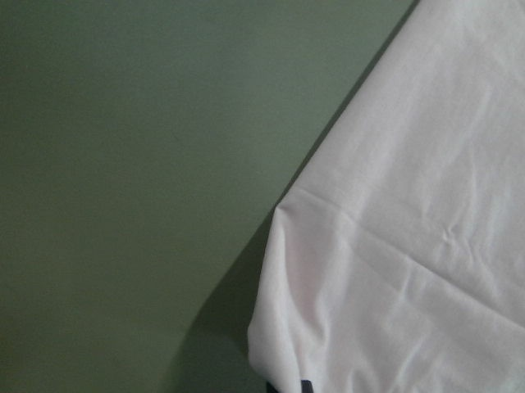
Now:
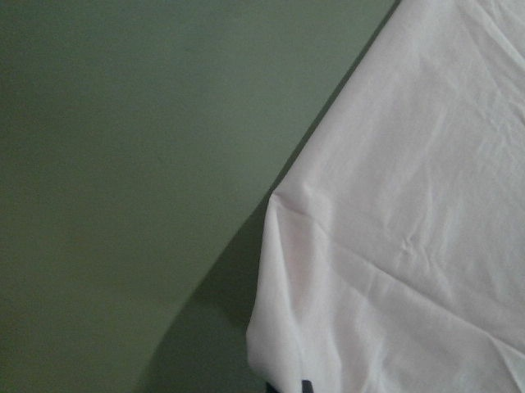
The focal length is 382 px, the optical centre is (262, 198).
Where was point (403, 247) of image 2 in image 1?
[443, 238]
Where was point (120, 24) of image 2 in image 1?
out of view
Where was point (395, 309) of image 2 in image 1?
[434, 308]
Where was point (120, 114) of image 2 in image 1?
[132, 87]
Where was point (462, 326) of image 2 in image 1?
[508, 327]
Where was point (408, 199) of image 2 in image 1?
[449, 185]
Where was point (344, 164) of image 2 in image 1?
[379, 145]
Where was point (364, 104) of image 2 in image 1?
[401, 79]
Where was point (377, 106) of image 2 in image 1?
[416, 81]
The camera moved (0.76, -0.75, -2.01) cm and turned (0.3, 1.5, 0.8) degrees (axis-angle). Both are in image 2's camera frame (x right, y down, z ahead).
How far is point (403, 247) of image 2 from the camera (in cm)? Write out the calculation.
In image 1: (443, 238)
Lens distortion: small
Corrected for the turn = (443, 238) rotated by (-0.3, -1.5, -0.8) degrees = (432, 237)
Parallax in x = 432 - 403 = 29 px
Pixels from centre = 432 - 262 = 170 px
Depth = (focal length * move right - pixels from centre * move ahead) / parallax = (382 * 0.76 - 170 * (-2.01)) / 29 = (290.32 - (-341.7)) / 29 = 632.02 / 29 = 21.8 cm
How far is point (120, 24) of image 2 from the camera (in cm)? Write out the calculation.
In image 1: out of view, so can't triangulate
Depth by eye ~ 21.7 cm
